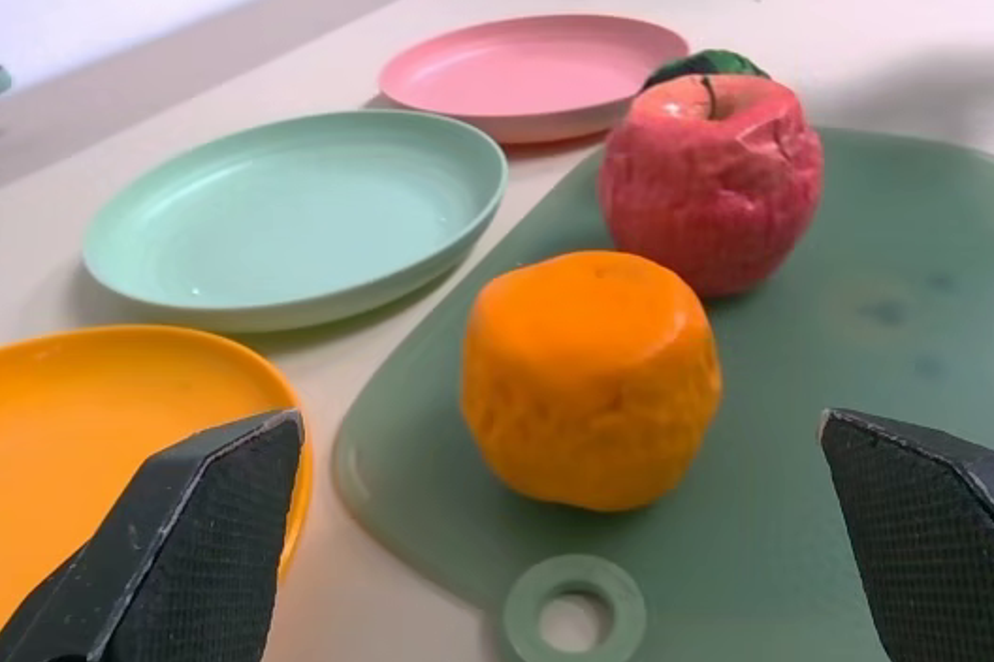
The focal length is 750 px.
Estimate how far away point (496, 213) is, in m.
0.356
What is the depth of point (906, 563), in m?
0.082
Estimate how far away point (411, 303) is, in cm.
30.4
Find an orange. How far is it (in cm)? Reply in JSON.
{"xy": [588, 377], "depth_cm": 17.3}
